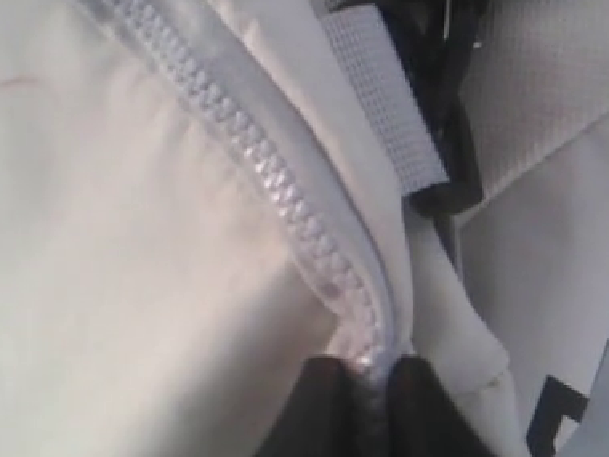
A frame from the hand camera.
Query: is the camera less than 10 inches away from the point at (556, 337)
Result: yes
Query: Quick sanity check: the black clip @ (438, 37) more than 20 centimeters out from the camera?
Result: no
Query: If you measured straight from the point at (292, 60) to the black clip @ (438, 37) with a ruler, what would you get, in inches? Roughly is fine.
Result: 2
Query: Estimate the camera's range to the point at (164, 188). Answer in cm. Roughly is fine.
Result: 15
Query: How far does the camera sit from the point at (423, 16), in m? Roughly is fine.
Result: 0.17
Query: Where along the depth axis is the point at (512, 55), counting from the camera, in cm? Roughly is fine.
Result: 17
